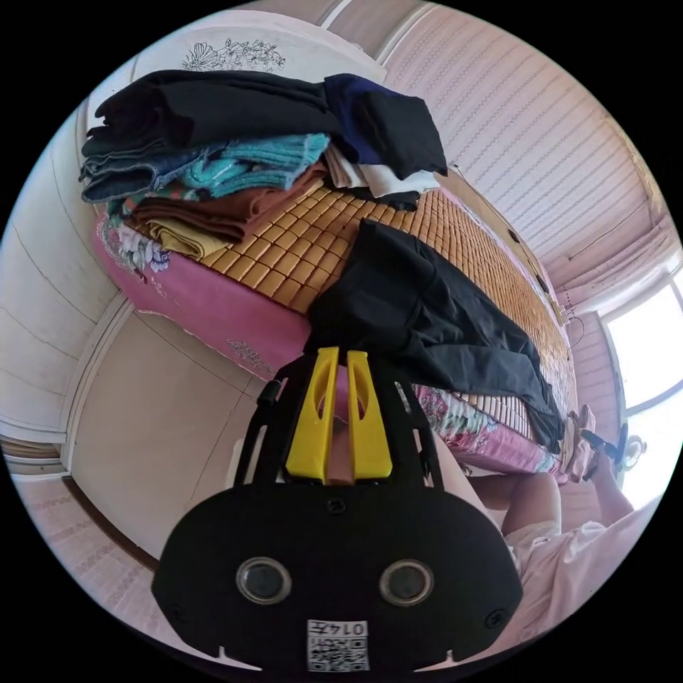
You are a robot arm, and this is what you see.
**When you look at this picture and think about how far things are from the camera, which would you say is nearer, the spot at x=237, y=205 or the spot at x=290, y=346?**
The spot at x=237, y=205.

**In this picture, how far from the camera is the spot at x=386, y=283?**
About 322 mm.

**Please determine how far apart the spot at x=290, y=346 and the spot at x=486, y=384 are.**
About 381 mm.

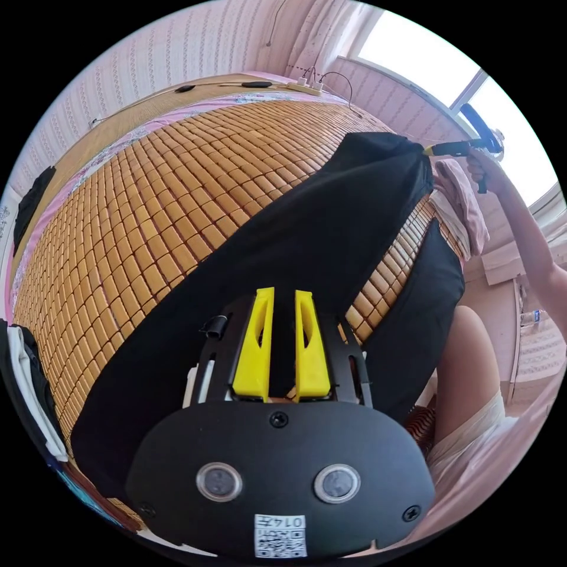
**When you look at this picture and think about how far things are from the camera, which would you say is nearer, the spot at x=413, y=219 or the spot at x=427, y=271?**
The spot at x=427, y=271.

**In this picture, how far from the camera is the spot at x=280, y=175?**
About 287 mm.

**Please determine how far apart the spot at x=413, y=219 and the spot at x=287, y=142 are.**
About 385 mm.

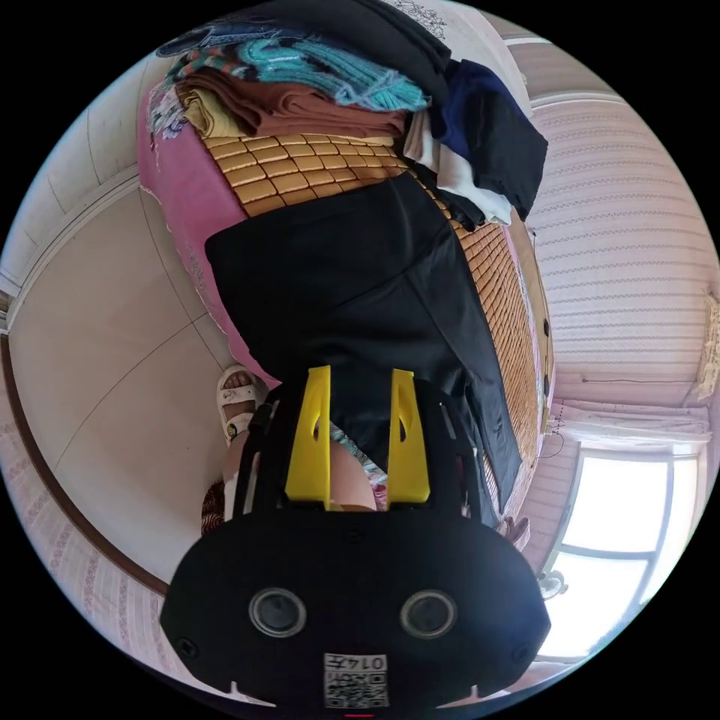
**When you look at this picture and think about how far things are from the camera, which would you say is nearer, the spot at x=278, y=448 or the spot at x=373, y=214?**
The spot at x=278, y=448.

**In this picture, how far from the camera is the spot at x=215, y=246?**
About 146 mm.

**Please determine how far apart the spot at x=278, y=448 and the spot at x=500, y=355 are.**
About 655 mm.

